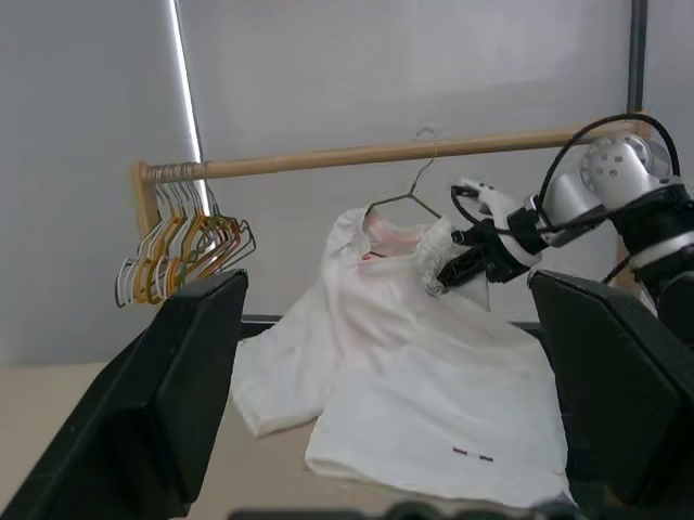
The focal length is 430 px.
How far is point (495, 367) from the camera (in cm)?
50.5
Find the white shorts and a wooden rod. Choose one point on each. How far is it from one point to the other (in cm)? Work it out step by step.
White shorts: pixel (401, 359), depth: about 52.3 cm
Wooden rod: pixel (326, 161), depth: about 69.6 cm
Difference across the image: about 29.9 cm
Depth difference = 69.6 - 52.3 = 17.3 cm
Total distance = sqrt(difference across the image^2 + depth difference^2) = sqrt(29.9^2 + 17.3^2) = 34.5 cm
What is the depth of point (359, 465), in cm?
41.7
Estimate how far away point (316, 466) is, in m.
0.42
